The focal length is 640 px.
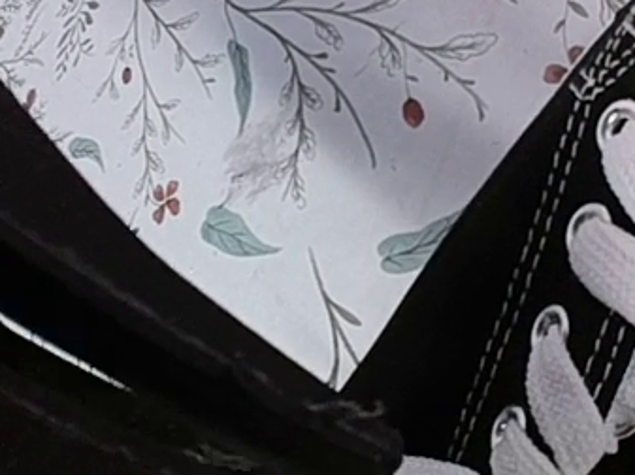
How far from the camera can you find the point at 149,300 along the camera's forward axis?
0.055 metres

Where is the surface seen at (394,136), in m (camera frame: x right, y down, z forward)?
(0.019, -0.025, 0.160)

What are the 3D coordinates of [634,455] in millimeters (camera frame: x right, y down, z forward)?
(50, 36, 91)

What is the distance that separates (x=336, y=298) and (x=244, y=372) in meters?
0.104

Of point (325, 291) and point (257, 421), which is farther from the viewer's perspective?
point (325, 291)

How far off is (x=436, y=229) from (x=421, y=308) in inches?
1.49

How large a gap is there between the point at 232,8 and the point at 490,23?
9.6cm

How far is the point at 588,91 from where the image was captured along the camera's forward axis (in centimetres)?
9.7

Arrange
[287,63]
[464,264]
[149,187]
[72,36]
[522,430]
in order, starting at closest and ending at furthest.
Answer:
[522,430]
[464,264]
[287,63]
[149,187]
[72,36]

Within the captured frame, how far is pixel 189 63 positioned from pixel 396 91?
8.6cm

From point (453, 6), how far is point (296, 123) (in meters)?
0.054

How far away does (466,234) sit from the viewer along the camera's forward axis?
0.112 m

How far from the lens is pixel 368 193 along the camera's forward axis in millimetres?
161

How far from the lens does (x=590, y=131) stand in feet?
0.311

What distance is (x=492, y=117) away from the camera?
145 millimetres

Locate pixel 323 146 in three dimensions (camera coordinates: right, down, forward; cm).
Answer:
(0.1, -2.5, 17.3)

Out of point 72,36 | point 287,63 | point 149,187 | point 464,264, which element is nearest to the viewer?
point 464,264

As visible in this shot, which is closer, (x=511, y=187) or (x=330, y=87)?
(x=511, y=187)

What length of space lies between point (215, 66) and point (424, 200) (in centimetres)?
9.3

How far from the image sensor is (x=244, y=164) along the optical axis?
189mm

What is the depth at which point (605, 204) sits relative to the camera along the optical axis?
89 mm

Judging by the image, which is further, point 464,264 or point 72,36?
point 72,36

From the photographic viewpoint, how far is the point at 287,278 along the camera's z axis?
17.2 centimetres
